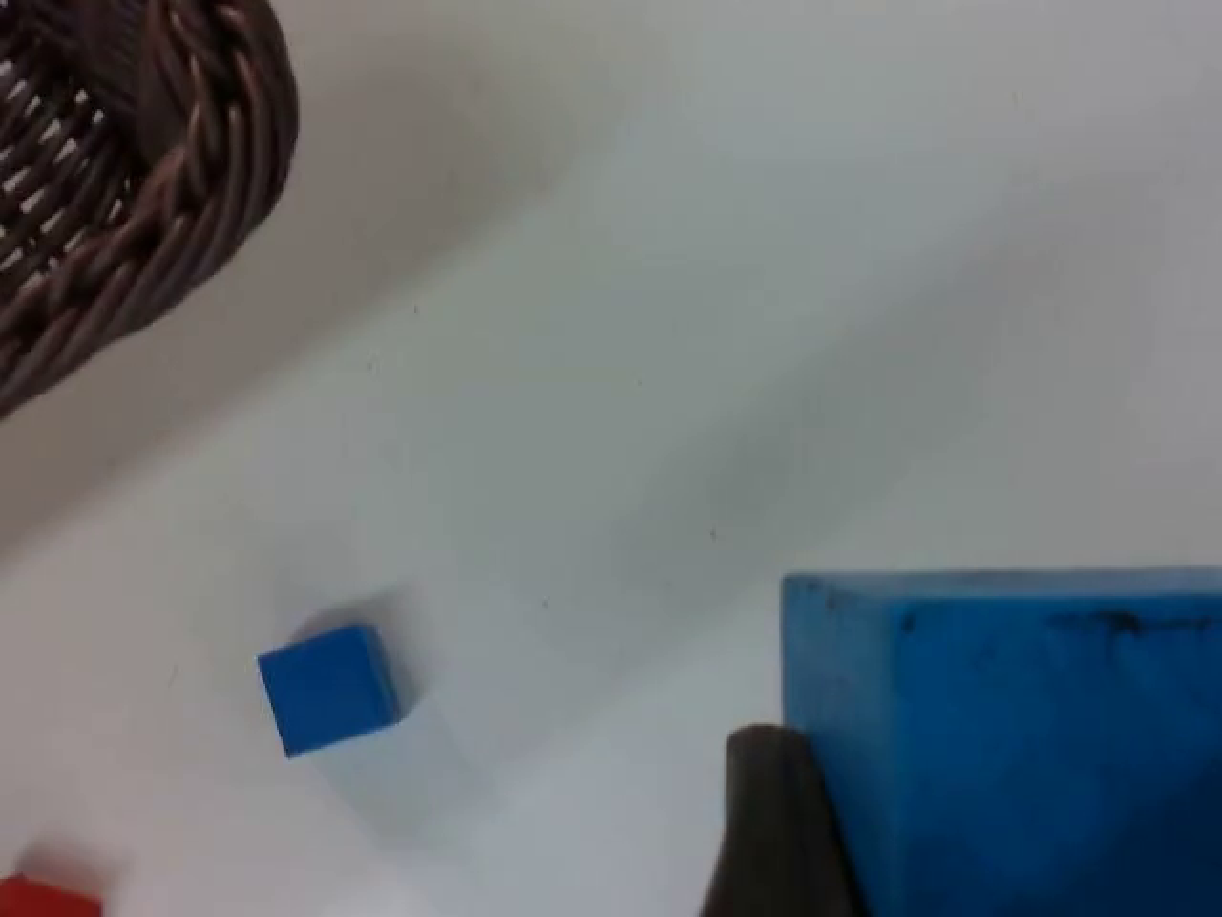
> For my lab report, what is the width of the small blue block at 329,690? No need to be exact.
roughly 3cm
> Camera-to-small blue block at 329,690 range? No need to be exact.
Maybe 31cm.
